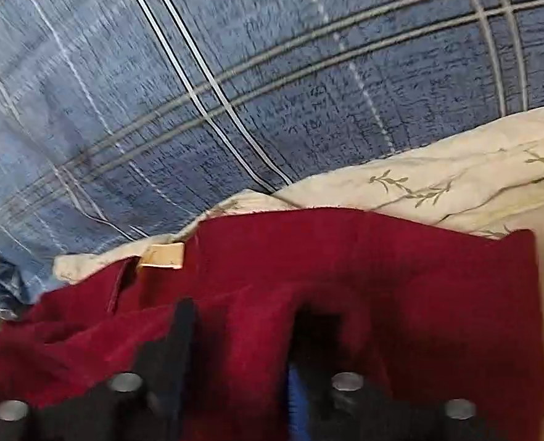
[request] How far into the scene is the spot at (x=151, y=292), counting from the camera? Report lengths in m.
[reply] 0.234
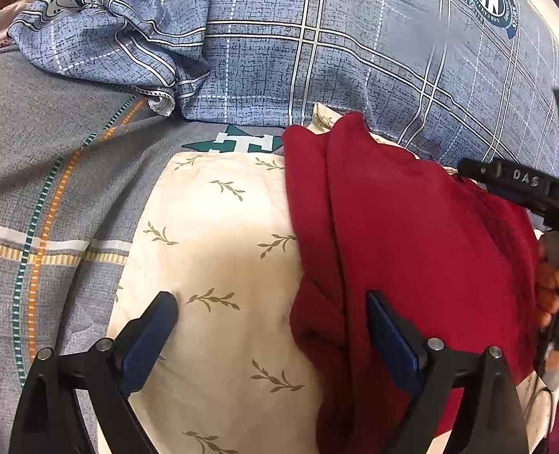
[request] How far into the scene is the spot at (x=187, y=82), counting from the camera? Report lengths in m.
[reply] 0.194
